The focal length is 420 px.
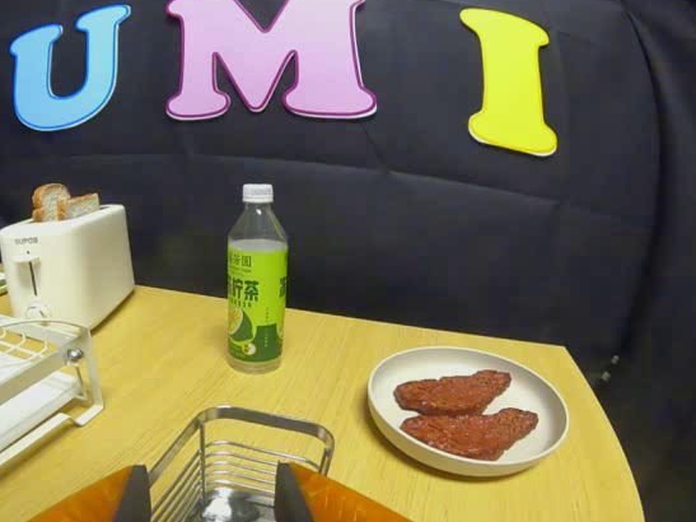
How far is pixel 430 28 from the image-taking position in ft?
1.924

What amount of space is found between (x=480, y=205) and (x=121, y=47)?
2.289 ft

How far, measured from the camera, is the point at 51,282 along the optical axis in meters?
0.384

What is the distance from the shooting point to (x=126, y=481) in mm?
104

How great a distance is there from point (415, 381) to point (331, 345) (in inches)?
5.34

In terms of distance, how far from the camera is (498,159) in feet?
2.080

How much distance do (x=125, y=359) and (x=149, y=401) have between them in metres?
0.100

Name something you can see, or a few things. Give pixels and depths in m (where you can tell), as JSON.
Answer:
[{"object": "wire basket", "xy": [236, 509]}, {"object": "wooden table", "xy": [178, 363], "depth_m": 0.409}, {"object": "white toaster", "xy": [66, 265], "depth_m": 0.392}, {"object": "green-labelled bottle", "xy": [257, 280], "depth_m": 0.383}]

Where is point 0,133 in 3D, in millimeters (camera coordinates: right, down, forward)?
(-714, -360, 635)

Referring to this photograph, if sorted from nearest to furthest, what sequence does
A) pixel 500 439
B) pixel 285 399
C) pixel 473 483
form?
pixel 473 483, pixel 500 439, pixel 285 399

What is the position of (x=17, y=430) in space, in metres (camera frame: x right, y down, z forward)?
(-0.244, 0.150, 0.217)

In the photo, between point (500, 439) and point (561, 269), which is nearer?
point (500, 439)

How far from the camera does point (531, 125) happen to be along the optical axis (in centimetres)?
62.0

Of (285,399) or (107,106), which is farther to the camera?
(107,106)

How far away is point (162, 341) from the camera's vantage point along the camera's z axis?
0.455 meters

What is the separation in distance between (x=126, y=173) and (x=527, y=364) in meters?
0.719

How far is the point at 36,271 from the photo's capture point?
37.4 centimetres

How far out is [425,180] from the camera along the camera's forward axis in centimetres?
64.4
